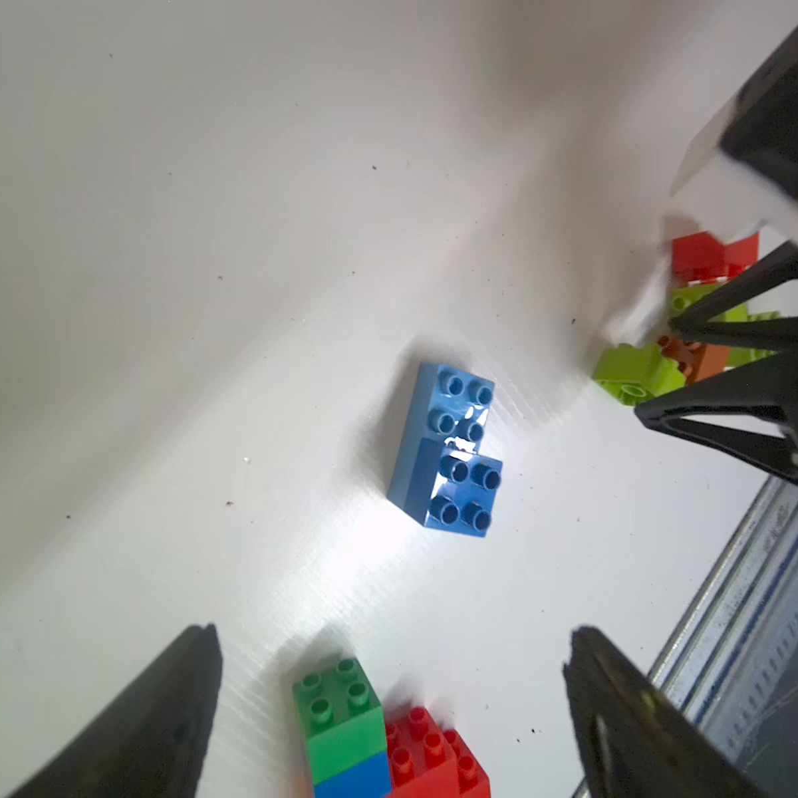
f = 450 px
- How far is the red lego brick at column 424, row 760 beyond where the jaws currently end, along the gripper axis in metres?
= 0.047
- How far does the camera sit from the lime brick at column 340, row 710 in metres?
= 0.182
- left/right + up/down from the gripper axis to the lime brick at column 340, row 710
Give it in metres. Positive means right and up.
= (-0.022, -0.101)
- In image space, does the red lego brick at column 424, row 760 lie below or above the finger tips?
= below
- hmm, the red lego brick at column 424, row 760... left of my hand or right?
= right
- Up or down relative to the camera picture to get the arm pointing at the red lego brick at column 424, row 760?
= down
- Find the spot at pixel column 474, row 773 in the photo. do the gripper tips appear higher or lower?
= higher
